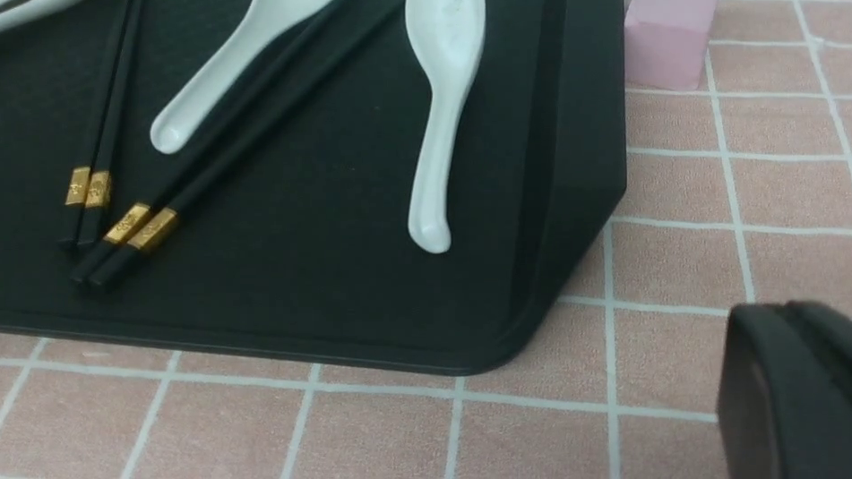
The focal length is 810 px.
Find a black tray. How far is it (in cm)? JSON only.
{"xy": [584, 104], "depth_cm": 31.6}
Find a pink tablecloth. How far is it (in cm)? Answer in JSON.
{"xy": [808, 129], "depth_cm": 34.6}
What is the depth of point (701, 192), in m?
0.325
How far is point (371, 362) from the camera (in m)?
0.267
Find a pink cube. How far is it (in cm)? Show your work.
Pixel: (667, 46)
Opposite edges: (625, 26), (706, 42)
Size in the image = sqrt((706 - 625)^2 + (42 - 26)^2) = 83 px
Actual size ≈ 3.5 cm
Depth = focal length * actual size / size in the image = 810 * 3.5 / 83 = 34.2 cm
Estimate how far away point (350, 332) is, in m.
0.287
